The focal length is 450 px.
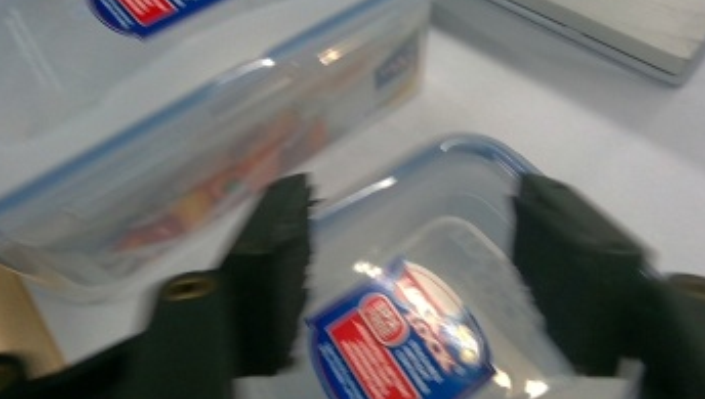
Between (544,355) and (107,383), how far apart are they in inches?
5.25

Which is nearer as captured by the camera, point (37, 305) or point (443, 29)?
point (37, 305)

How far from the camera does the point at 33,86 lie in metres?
0.148

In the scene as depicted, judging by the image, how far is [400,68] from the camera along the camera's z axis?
19.7 cm

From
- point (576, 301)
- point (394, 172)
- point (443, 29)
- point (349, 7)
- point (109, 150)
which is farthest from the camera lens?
point (443, 29)

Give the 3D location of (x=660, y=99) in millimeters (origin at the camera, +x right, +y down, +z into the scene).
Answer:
(148, -48, 204)

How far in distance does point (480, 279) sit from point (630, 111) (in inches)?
4.57

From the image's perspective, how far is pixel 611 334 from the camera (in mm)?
73

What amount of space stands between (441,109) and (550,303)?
0.479 ft

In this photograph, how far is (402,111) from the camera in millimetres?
215

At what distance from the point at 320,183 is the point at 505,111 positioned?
9.5cm

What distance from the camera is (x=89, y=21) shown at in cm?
16.3

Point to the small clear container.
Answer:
[423,295]

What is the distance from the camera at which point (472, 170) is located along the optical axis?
0.622ft

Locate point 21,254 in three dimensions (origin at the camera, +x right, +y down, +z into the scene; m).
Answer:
(-0.098, 0.016, 0.137)

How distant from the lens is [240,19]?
0.516 ft

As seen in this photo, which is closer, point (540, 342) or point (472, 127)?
point (540, 342)

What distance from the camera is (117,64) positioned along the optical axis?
150 mm
